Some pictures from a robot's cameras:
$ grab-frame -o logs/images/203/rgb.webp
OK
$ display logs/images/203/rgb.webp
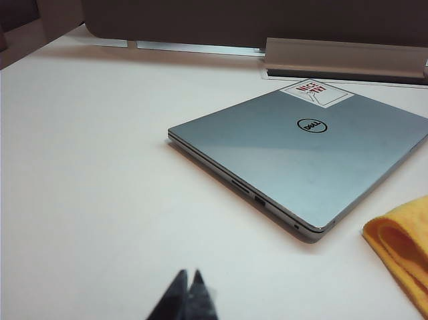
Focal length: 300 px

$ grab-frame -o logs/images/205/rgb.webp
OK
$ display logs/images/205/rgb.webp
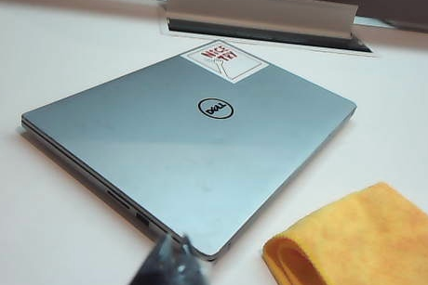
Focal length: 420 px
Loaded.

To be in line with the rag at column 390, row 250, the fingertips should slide 15 cm to the right.
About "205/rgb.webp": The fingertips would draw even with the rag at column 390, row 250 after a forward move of 18 cm.
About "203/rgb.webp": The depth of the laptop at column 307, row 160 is 34 cm.
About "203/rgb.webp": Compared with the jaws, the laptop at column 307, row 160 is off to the right.
